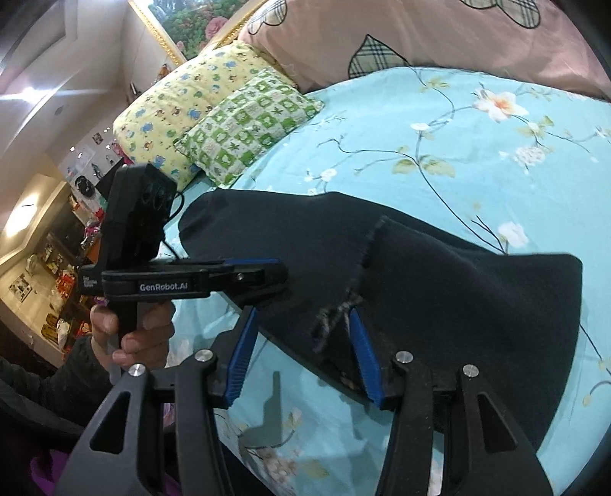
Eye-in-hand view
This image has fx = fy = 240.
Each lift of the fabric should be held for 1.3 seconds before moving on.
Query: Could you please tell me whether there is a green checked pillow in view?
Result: Yes, there is.
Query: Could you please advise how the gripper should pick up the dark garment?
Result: Pinch an edge gently and lift slowly.
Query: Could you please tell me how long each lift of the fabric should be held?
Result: 1.3 seconds
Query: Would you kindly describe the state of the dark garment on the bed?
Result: It is folded over on itself and lying on the bed.
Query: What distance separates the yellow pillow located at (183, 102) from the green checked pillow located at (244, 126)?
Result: ~22.8 centimeters.
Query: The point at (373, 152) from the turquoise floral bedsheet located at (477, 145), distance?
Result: ~15.7 centimeters.
